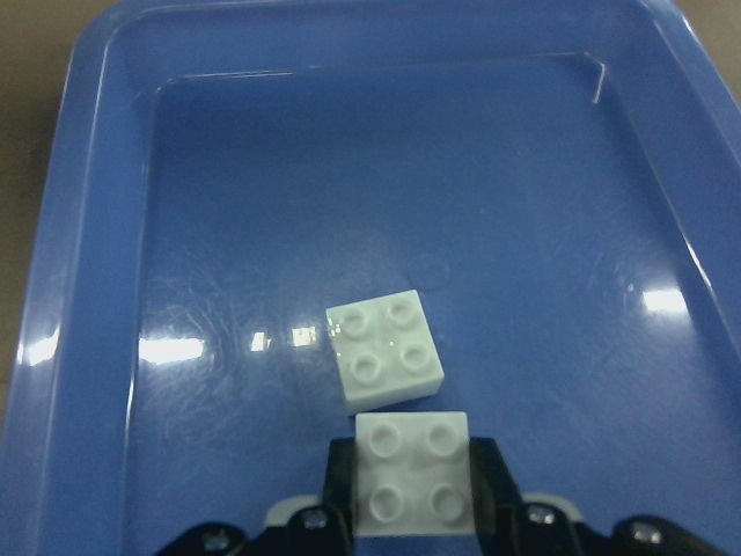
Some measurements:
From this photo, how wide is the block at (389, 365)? approx. 0.031 meters
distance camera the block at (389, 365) approx. 0.171 meters
